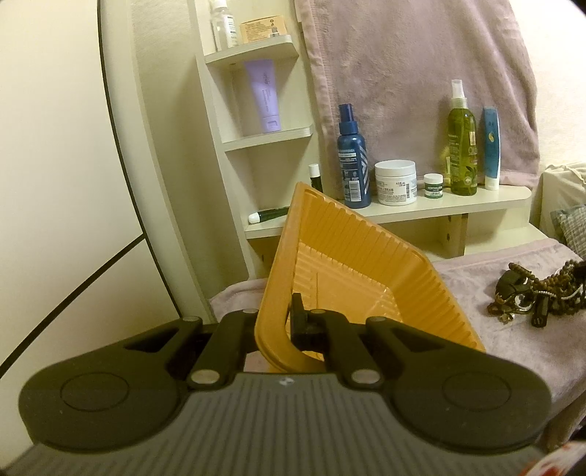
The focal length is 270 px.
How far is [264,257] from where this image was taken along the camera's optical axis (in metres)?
0.447

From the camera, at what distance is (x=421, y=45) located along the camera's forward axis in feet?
1.037

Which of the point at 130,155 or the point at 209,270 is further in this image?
the point at 209,270

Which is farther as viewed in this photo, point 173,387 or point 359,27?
point 359,27

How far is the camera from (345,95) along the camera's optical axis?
1.226 ft

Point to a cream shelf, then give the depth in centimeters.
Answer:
(421,208), 35.7 centimeters

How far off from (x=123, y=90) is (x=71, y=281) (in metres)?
0.337

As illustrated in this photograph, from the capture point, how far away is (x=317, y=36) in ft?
1.107

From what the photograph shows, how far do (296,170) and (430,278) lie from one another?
10.69 inches

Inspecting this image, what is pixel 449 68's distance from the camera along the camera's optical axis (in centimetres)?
32.3

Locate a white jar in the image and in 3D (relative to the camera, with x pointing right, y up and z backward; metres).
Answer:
(396, 181), at (0.157, 0.073, -0.363)

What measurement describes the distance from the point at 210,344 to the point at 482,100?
20.07 inches

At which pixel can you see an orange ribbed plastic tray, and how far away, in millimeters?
(351, 271), 357 millimeters

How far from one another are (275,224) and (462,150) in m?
0.312

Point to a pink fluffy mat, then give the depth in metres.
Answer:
(505, 351), 0.200 metres

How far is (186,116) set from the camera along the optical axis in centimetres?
43.6

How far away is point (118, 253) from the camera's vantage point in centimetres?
40.4

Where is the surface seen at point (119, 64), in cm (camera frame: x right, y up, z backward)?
(-30.4, 30.7, -35.7)

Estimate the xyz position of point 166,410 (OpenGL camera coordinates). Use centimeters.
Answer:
(-2.5, -3.7, -4.4)

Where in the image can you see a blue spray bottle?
[353,161]

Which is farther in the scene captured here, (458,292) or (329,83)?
(329,83)

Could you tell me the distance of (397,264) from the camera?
352 mm
